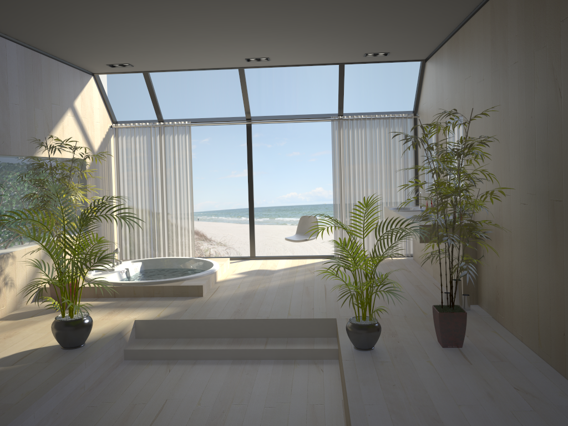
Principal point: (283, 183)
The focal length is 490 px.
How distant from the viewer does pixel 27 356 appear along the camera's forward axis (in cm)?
364

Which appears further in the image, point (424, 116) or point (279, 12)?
point (424, 116)

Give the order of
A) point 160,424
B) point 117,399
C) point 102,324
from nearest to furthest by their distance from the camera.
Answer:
point 160,424
point 117,399
point 102,324

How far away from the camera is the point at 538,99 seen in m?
3.30

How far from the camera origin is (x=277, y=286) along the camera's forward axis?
5.64 meters

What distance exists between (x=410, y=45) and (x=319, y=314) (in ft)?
10.8

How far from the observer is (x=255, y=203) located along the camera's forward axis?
17643 millimetres

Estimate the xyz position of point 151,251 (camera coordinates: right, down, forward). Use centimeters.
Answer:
(-199, 102, 740)

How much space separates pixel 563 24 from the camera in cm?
295

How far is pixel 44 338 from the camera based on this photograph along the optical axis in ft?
13.3

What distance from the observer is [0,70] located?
4819 mm

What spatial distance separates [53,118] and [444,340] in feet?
15.9

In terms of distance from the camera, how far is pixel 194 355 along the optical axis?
13.7 ft

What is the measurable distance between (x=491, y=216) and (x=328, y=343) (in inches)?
70.1

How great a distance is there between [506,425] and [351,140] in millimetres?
5067

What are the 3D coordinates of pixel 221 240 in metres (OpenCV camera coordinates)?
(-2.24, 2.03, 17.47)

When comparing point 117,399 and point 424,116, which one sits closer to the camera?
point 117,399

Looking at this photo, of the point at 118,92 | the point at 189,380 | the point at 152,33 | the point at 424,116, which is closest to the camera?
the point at 189,380

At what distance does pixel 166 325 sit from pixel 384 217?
12.2 ft

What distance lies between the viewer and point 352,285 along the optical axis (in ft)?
11.6

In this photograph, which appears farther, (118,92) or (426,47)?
(118,92)

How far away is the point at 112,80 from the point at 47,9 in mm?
12312

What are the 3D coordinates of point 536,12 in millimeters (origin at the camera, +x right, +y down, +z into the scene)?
(1693, -1146, 3290)
